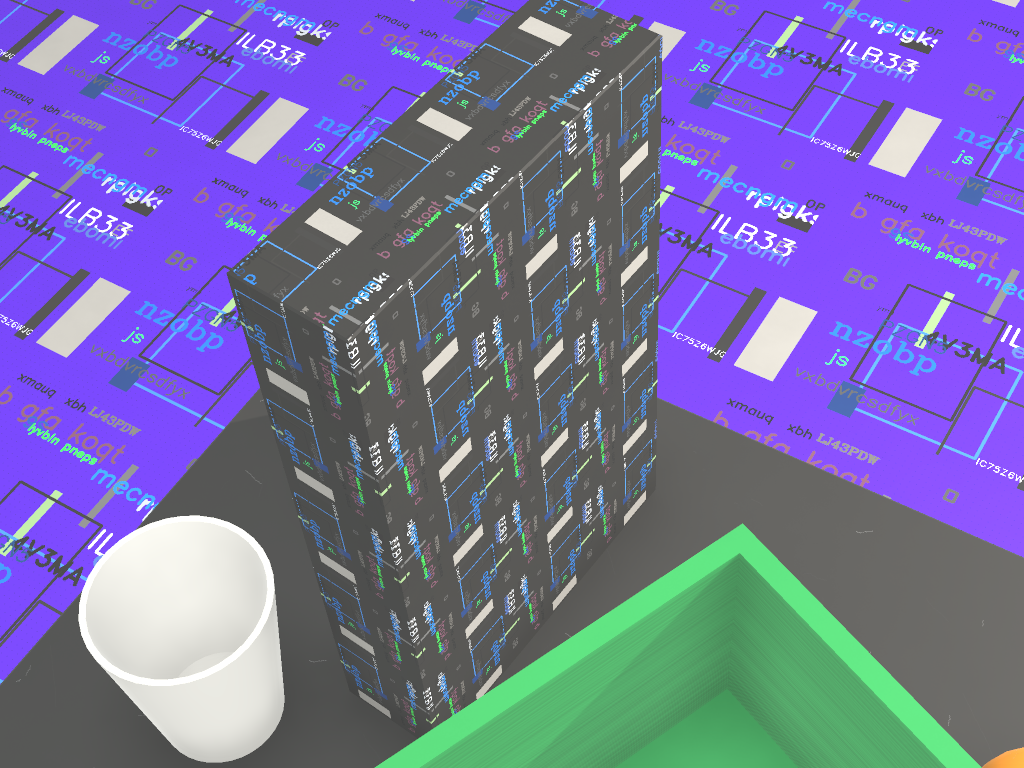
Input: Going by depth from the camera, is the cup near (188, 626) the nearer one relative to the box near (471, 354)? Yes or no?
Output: no
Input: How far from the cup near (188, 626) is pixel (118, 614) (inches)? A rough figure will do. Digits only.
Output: 2
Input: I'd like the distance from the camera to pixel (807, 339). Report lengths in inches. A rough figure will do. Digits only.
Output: 80
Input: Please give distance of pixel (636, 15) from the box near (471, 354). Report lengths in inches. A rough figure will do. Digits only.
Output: 76
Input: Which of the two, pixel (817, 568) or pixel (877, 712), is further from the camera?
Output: pixel (817, 568)
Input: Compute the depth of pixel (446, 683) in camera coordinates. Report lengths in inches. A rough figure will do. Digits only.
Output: 28
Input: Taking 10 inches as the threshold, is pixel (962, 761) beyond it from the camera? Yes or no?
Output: yes
